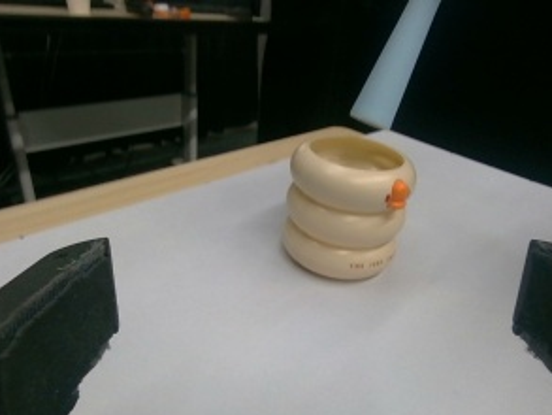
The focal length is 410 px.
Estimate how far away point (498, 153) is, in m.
0.76
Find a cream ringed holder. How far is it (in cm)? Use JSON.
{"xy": [347, 168], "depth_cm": 30.4}
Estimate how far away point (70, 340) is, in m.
0.07
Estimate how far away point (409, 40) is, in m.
0.25
